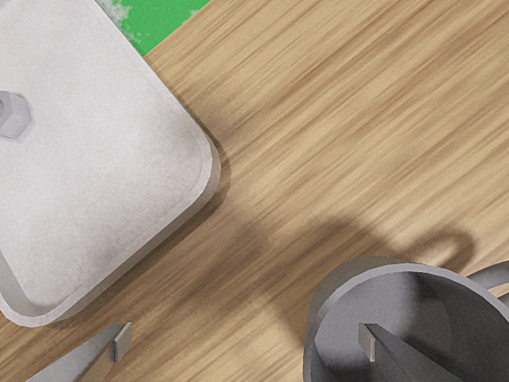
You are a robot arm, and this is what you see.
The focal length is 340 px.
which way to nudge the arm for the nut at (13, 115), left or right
left

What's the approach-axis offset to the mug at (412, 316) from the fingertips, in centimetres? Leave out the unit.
4.7

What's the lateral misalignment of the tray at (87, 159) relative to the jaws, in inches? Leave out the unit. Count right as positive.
-4.6

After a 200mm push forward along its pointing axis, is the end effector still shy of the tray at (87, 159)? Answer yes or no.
no

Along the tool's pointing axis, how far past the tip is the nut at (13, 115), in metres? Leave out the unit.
0.115

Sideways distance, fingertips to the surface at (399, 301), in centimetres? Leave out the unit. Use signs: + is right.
8.9

